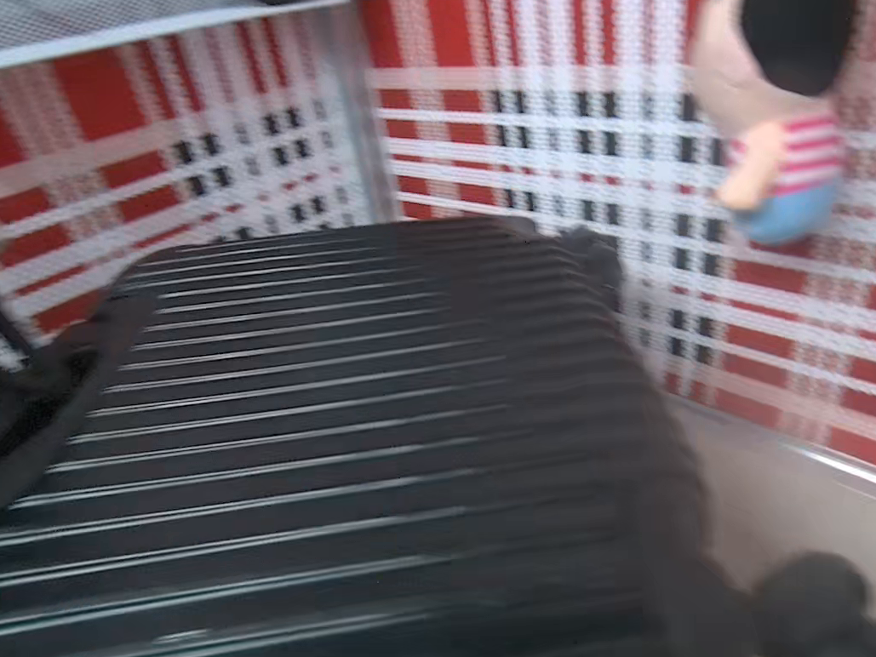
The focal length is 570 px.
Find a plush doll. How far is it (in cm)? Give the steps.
Location: (776, 27)
Edge pixels: (691, 75), (832, 87)
Size in the image = √((832 − 691)² + (87 − 75)²) = 142 px
Actual size ≈ 8.6 cm
Distance from the camera = focal length × actual size / size in the image = 570 × 8.6 / 142 = 34.5 cm
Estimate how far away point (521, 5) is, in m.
0.532
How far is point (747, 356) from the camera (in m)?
0.568
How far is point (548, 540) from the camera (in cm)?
20.8
